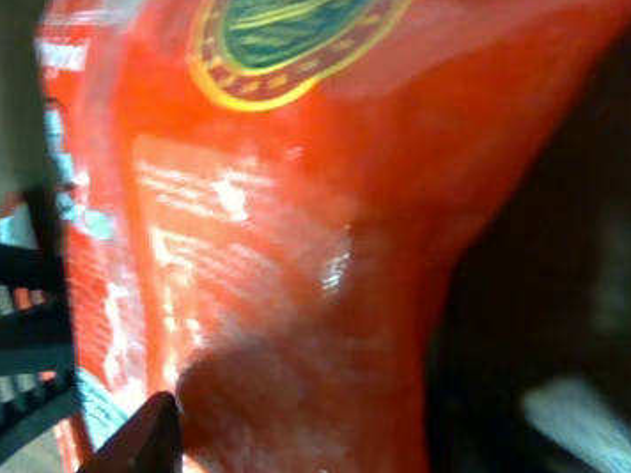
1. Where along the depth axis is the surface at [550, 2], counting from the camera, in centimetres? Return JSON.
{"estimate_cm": 6.5}
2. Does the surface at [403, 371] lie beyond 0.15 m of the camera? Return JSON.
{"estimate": false}
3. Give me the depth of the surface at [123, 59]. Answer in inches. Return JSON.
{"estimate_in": 3.5}
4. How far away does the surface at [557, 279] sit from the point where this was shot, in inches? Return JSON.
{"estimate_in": 3.2}
